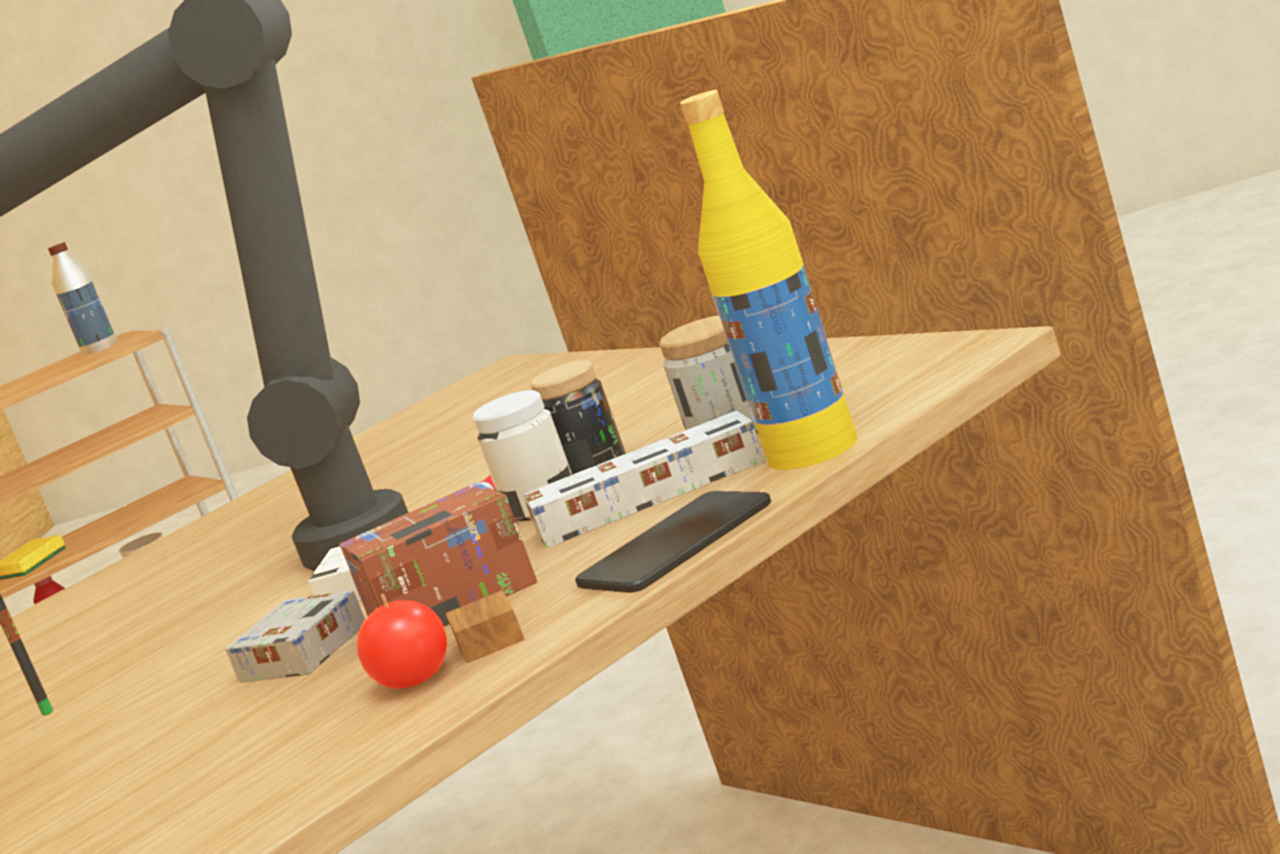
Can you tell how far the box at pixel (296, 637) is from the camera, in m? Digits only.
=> 1.4
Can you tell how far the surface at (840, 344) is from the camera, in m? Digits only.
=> 1.8
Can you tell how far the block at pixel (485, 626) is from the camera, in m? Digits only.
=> 1.4
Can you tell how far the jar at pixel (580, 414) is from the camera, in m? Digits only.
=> 1.7
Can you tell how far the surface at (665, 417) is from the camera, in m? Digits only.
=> 1.8
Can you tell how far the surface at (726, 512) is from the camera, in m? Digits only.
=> 1.5
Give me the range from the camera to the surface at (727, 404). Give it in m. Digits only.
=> 1.6
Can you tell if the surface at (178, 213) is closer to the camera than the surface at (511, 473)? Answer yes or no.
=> no
